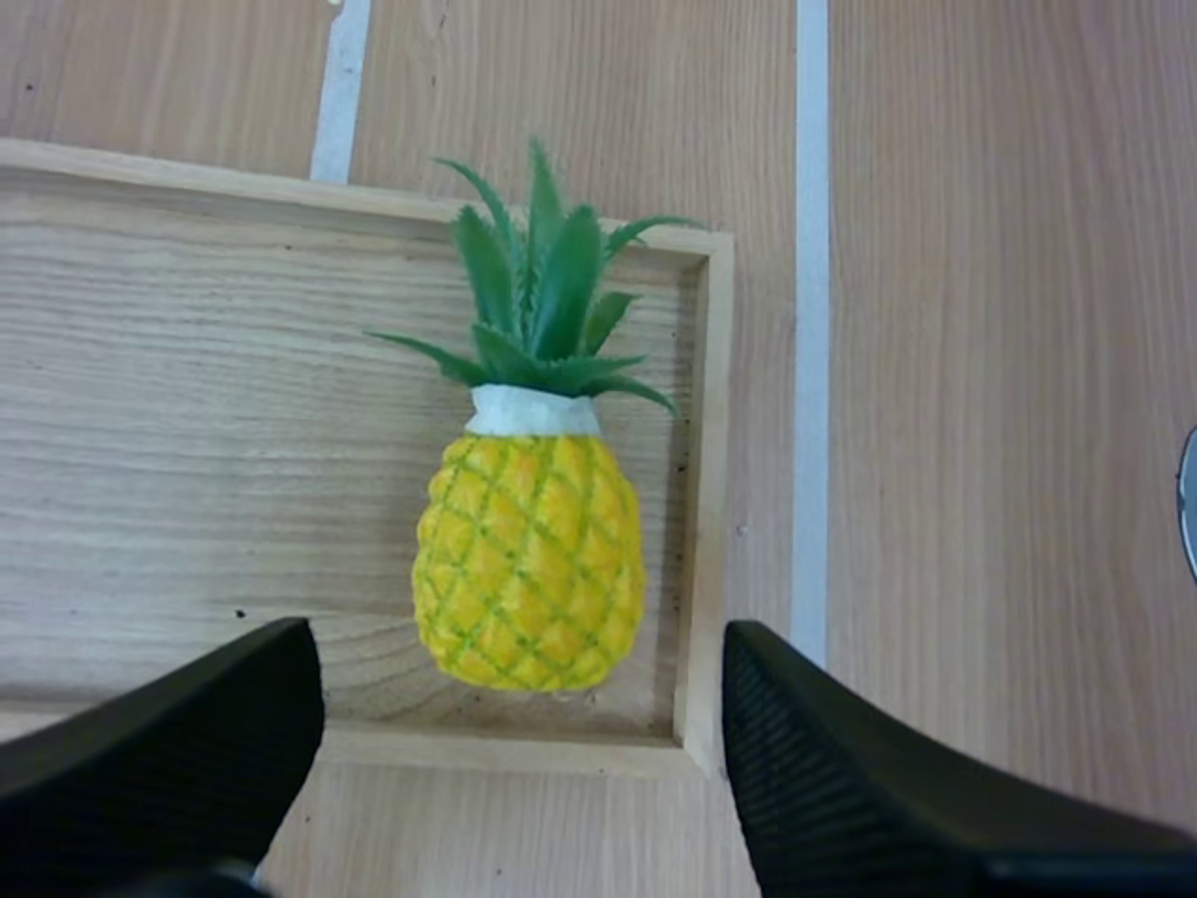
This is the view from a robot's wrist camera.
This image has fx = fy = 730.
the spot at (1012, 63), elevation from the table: 0.0 cm
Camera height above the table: 22.8 cm
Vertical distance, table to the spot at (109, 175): 2.4 cm
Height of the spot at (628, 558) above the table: 5.7 cm
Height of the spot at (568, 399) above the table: 5.6 cm
